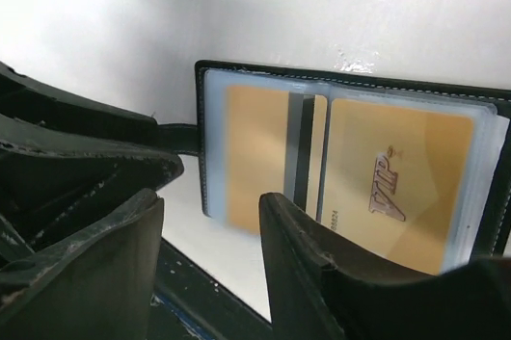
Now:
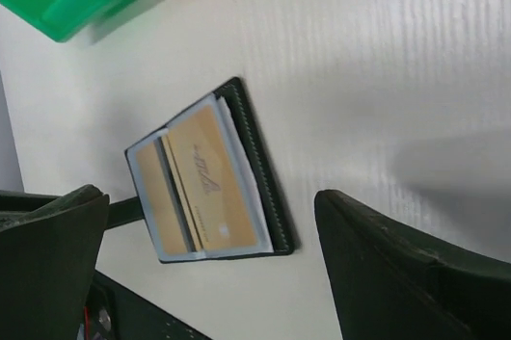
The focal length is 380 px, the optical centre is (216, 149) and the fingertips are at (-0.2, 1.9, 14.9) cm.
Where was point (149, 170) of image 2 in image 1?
[249, 116]
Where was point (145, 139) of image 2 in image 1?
[264, 74]
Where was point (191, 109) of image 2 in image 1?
[423, 101]
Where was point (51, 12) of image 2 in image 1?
out of view
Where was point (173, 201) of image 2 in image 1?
[287, 177]
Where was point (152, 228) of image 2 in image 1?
[213, 179]
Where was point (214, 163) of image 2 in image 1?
[419, 191]
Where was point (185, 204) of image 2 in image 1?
[314, 194]
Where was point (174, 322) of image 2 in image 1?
[189, 265]
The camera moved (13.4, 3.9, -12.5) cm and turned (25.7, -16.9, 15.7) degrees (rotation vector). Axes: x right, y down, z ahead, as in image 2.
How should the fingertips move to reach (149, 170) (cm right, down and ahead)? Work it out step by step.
Same point in image 1: (249, 116)
Lens distortion: small
Without the rotation = (249, 116) rotated by (-25.7, 16.9, -15.7) degrees = (389, 270)
Shift in x = 389 − 149 = 240 px
Pixels from centre = 389 − 216 = 173 px
Depth = (focal length × move right − pixels from centre × move ahead) ÷ shift = (380 × 13.4 − 173 × (-12.5)) ÷ 240 = (5092 − (-2162.5)) ÷ 240 = 7254.5 ÷ 240 = 30.2 cm
Right of the camera = (x − centre x) × depth ÷ focal length = (149 − 216) × 30.2 ÷ 380 = -5.3 cm
Down from the camera = (y − centre y) × depth ÷ focal length = (170 − 149) × 30.2 ÷ 380 = 1.7 cm
Offset = (right, down, depth) − fingertips = (-5.3, 1.7, 30.2) − (-0.2, 1.9, 14.9) = (-5.1, -0.2, 15.3) cm
Between the fingers? no
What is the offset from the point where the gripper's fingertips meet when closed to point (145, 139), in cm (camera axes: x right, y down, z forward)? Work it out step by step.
Same point in image 1: (264, 74)
Lens distortion: small
Without the rotation = (264, 74) rotated by (-25.7, 16.9, -15.7) degrees = (387, 219)
Shift in x = 387 − 145 = 242 px
Pixels from centre = 387 − 216 = 171 px
Depth = (focal length × move right − pixels from centre × move ahead) ÷ shift = (380 × 13.4 − 171 × (-12.5)) ÷ 242 = (5092 − (-2137.5)) ÷ 242 = 7229.5 ÷ 242 = 29.9 cm
Right of the camera = (x − centre x) × depth ÷ focal length = (145 − 216) × 29.9 ÷ 380 = -5.6 cm
Down from the camera = (y − centre y) × depth ÷ focal length = (139 − 149) × 29.9 ÷ 380 = -0.8 cm
Offset = (right, down, depth) − fingertips = (-5.6, -0.8, 29.9) − (-0.2, 1.9, 14.9) = (-5.4, -2.7, 15.0) cm
Between the fingers? no
